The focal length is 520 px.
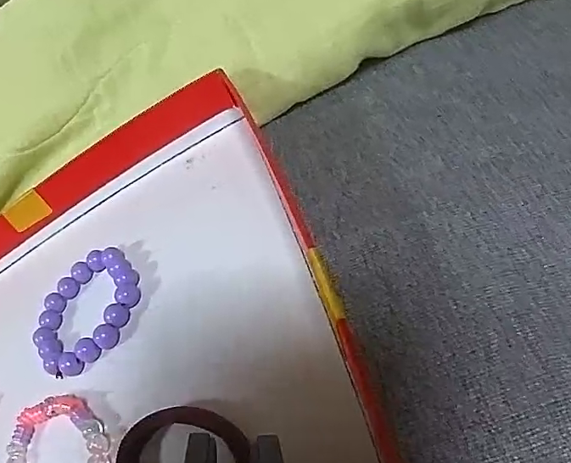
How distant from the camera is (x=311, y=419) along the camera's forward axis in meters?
0.142

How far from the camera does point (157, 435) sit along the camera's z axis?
0.154 m

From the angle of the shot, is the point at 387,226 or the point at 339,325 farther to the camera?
the point at 387,226

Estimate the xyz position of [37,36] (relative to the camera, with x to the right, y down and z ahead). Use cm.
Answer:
(-14.5, -12.4, 27.7)

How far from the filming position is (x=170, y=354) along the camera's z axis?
0.176 metres

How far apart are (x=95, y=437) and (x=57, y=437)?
0.067 feet

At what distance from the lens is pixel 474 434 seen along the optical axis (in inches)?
4.93

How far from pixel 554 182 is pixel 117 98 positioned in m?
0.213

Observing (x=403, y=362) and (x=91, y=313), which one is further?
(x=91, y=313)

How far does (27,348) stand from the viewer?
8.29 inches

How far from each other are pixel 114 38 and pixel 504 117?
206 millimetres

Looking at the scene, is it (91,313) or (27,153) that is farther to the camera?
(27,153)

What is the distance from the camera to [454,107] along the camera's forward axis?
0.694ft

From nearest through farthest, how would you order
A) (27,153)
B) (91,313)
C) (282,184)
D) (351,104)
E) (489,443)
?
(489,443) → (282,184) → (91,313) → (351,104) → (27,153)

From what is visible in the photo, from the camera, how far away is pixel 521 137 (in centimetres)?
18.7

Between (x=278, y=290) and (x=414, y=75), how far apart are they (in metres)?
0.128

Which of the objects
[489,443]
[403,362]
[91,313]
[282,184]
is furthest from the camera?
[91,313]

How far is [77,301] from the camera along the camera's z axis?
0.213m

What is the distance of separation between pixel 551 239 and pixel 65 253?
8.43 inches

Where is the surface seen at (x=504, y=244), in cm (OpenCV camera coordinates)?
(7.2, 0.2, 16.0)

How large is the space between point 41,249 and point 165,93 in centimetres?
10.5

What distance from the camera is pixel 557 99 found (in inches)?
7.63

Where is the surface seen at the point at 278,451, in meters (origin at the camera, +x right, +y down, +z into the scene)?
(-0.001, 0.048, 0.108)
